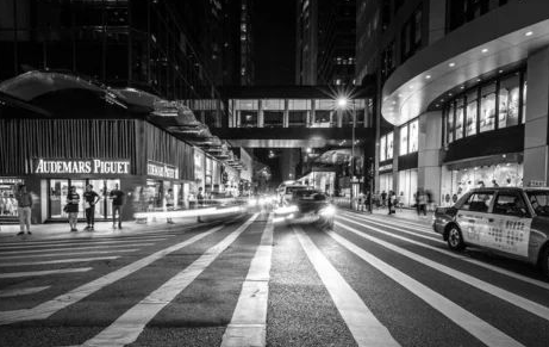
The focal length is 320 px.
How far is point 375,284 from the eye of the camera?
18.6ft

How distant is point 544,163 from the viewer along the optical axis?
16.9 meters

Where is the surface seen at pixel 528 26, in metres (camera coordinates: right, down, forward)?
(11.63, -6.68, 15.41)

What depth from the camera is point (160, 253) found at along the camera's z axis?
8.52 metres

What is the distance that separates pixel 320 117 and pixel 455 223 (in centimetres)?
3980

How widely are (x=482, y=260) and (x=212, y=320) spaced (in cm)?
720

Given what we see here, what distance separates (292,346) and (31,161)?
1999cm

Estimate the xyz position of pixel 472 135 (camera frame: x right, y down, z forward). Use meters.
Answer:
(14.60, -2.75, 24.24)

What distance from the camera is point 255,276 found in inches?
240

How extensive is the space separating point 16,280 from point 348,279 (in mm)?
6324

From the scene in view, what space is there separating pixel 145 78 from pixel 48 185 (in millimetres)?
8335

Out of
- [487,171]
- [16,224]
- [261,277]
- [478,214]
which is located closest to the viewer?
[261,277]

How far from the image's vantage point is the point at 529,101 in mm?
18435

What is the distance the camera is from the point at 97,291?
5099mm

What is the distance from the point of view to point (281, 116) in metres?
48.7

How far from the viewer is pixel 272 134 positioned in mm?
39127

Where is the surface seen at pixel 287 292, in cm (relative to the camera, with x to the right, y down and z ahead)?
(21, 196, 511)

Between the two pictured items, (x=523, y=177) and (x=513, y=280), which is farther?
(x=523, y=177)

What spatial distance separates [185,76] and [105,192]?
13.5 m

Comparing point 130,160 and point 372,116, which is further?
point 372,116

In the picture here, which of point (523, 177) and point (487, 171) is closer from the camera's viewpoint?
point (523, 177)

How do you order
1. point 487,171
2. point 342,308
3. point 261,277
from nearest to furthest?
point 342,308 < point 261,277 < point 487,171

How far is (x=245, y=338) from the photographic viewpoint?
3.42 metres
